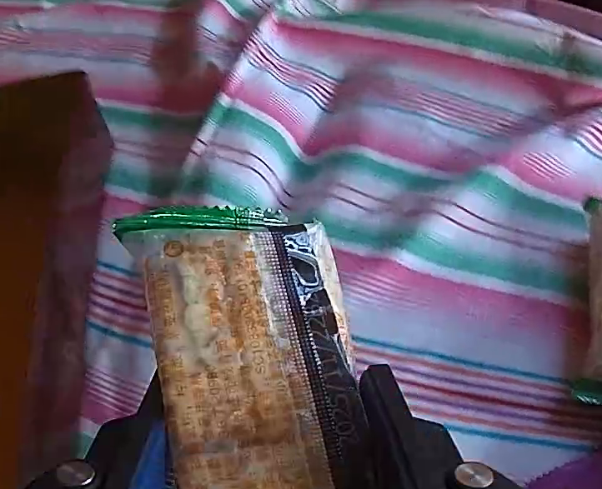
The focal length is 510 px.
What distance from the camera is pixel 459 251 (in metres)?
0.241

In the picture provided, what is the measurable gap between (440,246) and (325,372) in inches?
5.81

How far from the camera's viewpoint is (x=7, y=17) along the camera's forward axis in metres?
0.386

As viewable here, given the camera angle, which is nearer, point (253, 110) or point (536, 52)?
point (253, 110)

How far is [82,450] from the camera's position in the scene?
0.613ft

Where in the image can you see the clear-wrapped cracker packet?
[263,426]

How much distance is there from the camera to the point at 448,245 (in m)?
0.241

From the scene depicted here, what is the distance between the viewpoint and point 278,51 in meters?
0.322

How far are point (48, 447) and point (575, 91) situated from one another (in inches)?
13.83

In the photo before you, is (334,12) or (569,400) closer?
(569,400)

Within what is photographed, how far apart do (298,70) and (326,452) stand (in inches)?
10.70

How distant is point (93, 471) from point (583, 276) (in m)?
0.242

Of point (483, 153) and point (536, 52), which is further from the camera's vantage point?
point (536, 52)

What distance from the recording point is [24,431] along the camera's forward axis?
14.0 cm

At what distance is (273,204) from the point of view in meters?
0.261

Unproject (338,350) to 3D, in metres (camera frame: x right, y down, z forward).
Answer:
(0.008, 0.023, 0.111)

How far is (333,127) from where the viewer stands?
0.973 feet

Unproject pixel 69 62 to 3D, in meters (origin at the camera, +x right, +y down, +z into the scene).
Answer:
(-0.173, -0.138, 0.341)
